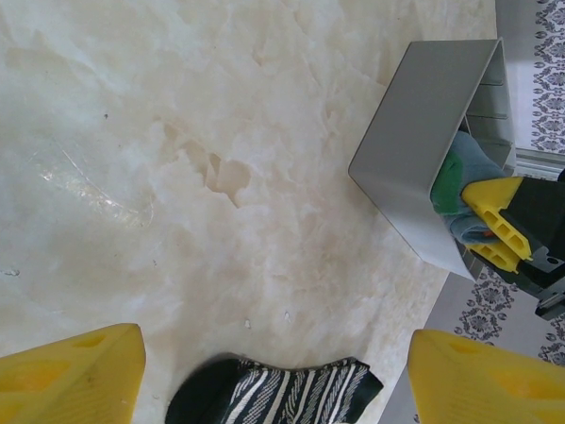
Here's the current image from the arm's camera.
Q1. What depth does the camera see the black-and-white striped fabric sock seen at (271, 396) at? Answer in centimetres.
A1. Approx. 34.4 centimetres

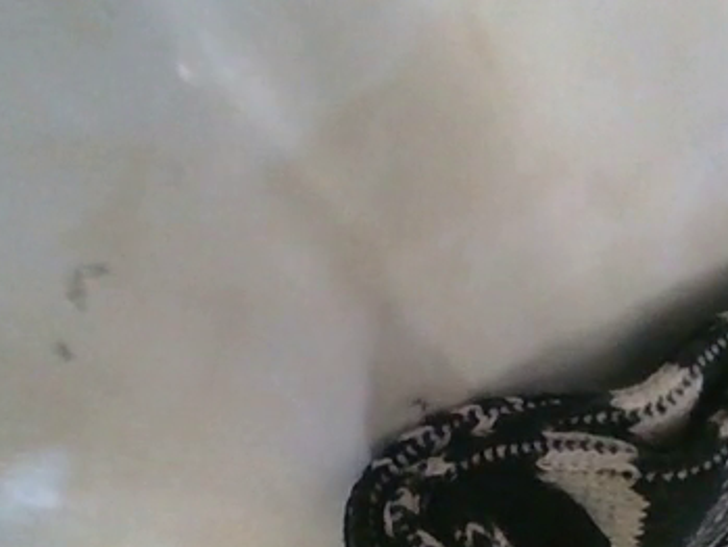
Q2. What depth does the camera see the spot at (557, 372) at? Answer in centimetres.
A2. Approx. 9.3 centimetres

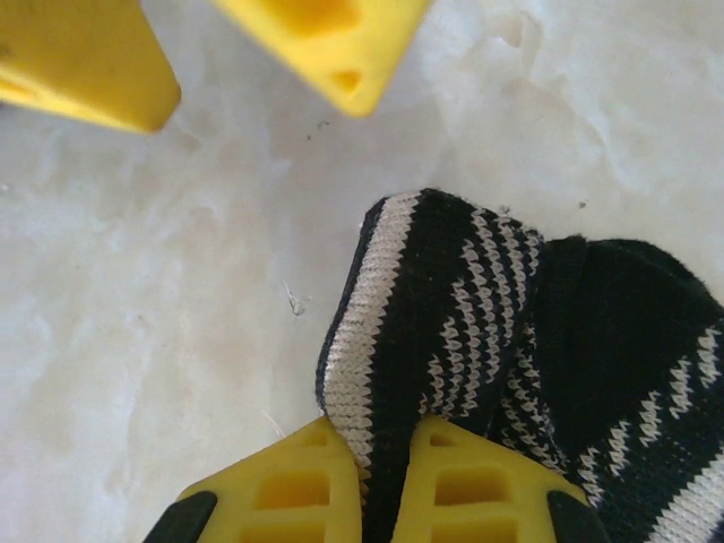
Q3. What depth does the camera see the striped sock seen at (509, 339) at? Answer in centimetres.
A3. Approx. 8.8 centimetres

